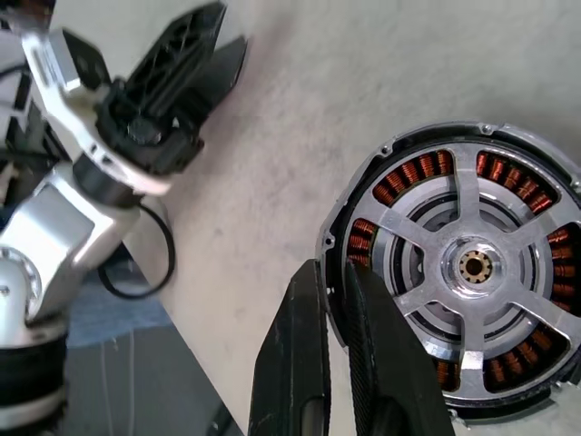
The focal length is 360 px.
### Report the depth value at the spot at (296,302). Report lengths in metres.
0.076 metres

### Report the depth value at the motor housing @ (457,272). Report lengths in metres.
0.094 metres

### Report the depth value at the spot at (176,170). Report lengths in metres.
0.232 metres

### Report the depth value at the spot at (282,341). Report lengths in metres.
0.068 metres

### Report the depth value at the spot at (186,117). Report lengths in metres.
0.226 metres

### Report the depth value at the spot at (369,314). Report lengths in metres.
0.074 metres

